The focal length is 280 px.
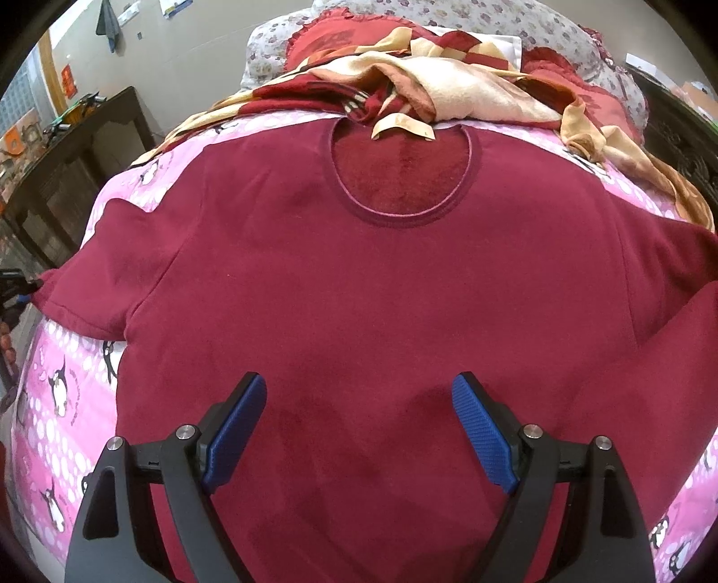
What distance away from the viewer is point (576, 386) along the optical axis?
10.1 centimetres

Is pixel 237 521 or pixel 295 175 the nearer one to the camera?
pixel 237 521

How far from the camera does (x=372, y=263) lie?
14.9cm

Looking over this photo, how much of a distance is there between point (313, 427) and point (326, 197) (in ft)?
0.446

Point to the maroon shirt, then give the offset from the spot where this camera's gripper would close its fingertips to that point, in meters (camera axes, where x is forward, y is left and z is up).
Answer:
(382, 292), offset (0.012, -0.010, 0.041)

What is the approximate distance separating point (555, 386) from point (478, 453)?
60 millimetres

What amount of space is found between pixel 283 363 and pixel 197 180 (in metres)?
0.171

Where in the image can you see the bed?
[59,403]

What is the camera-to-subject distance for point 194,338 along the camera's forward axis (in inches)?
5.74

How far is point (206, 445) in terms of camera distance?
0.063m

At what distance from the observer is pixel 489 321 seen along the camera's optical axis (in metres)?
0.125

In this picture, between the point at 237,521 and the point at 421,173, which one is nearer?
the point at 237,521

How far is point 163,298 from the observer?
156mm

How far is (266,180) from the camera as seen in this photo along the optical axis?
17.7 cm

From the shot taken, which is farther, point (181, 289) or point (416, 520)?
point (181, 289)

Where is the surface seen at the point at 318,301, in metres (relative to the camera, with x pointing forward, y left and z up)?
(0.143, 0.021, 0.000)

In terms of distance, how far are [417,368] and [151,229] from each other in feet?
0.764

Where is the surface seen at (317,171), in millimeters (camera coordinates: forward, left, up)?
(171, 29, 88)

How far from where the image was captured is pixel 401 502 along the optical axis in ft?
0.332
